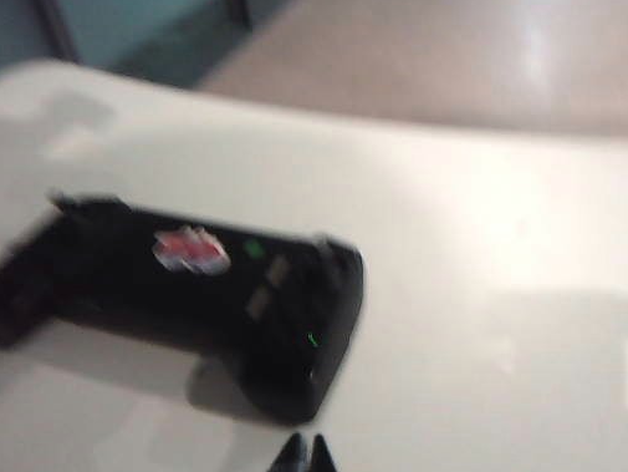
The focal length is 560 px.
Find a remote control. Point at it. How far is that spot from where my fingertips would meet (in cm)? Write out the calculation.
Where the fingertips would meet: at (306, 443), depth ≈ 9.6 cm
Remote control: at (192, 287), depth ≈ 32.7 cm
Forward = object depth - fingertip depth = 32.7 - 9.6 = 23.1 cm
Right of the fingertips ≈ -8.8 cm
Down from the fingertips ≈ 0.0 cm
Straight-line distance = √(forward² + right² + down²) = √(23.1² + (-8.8)² + 0.0²) = 24.7 cm
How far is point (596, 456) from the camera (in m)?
0.268
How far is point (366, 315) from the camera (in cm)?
33.9
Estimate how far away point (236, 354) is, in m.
0.315
